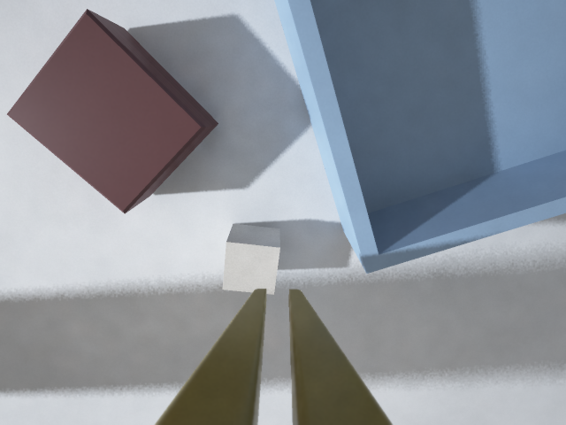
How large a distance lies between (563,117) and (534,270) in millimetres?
90

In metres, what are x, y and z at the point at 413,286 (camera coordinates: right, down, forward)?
(0.080, 0.045, 0.200)

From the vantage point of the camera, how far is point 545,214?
13.3 cm

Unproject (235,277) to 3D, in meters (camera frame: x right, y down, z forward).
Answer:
(-0.024, 0.033, 0.166)

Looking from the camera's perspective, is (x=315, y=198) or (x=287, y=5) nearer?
(x=287, y=5)

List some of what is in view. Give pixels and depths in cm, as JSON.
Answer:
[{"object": "block", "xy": [251, 258], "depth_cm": 16.3}]

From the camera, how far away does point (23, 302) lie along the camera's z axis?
0.20 meters

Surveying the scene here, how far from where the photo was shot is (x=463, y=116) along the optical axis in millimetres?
167

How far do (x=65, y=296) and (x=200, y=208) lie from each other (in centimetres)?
10.1

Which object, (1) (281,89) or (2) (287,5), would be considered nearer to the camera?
(2) (287,5)

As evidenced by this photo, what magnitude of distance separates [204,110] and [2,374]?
0.22 m

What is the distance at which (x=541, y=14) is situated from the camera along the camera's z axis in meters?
0.15

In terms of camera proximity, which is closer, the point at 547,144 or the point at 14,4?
the point at 14,4

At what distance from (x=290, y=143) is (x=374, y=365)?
6.13 inches

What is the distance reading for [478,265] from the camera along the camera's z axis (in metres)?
0.20

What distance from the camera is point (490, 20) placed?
0.15 m

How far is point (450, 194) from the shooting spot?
170 millimetres

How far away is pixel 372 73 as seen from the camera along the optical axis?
16.0 cm
